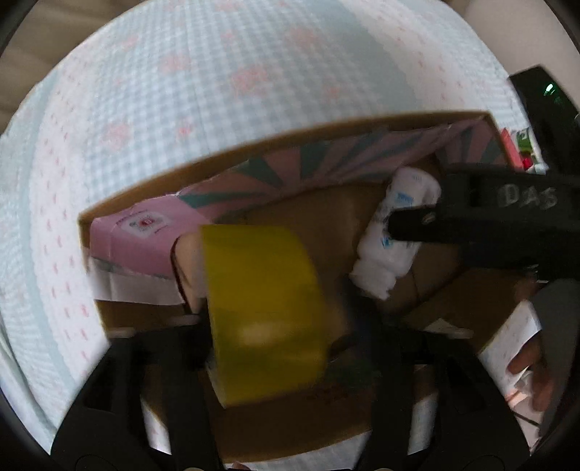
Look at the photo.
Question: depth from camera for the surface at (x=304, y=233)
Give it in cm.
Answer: ~18.8 cm

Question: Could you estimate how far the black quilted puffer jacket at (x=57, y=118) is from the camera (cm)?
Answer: not visible

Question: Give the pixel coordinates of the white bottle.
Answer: (x=382, y=254)

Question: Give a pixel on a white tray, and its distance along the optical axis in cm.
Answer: no white tray in this image

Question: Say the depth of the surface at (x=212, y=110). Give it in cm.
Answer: ~21.1 cm

